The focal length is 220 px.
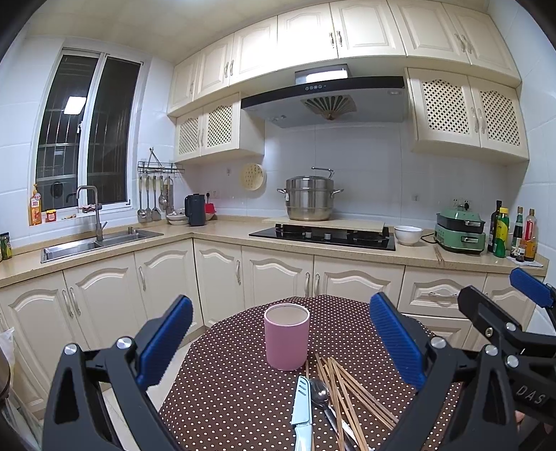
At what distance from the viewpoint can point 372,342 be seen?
401mm

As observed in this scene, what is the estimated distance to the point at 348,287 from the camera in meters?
0.89

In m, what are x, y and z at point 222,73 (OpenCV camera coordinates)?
(-0.391, -1.072, 1.246)

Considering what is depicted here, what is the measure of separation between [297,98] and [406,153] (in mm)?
750

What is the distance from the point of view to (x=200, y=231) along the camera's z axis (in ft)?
4.44

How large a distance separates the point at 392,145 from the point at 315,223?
2.416 feet

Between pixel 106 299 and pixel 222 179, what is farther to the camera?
pixel 222 179

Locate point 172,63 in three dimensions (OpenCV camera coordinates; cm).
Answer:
(-98.8, -154.2, 147.9)

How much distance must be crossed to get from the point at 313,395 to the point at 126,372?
1.040ft

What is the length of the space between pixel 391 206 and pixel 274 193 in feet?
2.81

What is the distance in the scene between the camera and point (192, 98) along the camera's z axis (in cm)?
141.0

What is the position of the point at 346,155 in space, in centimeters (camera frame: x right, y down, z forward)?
(45.0, -46.5, 135.7)

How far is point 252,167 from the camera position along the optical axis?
1.69 meters

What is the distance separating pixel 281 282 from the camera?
1.05 m

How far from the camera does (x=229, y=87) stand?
49.30 inches

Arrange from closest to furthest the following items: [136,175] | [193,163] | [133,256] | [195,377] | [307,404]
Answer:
1. [307,404]
2. [195,377]
3. [133,256]
4. [136,175]
5. [193,163]

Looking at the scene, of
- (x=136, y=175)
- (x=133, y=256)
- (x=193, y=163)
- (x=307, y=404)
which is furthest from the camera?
(x=193, y=163)

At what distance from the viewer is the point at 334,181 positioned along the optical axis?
1422 millimetres

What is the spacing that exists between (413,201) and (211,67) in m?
1.70

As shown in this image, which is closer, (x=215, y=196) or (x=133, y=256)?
(x=133, y=256)

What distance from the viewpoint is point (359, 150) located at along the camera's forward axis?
1311mm

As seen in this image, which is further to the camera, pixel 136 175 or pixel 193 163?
pixel 193 163

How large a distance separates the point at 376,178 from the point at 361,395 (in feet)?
4.17
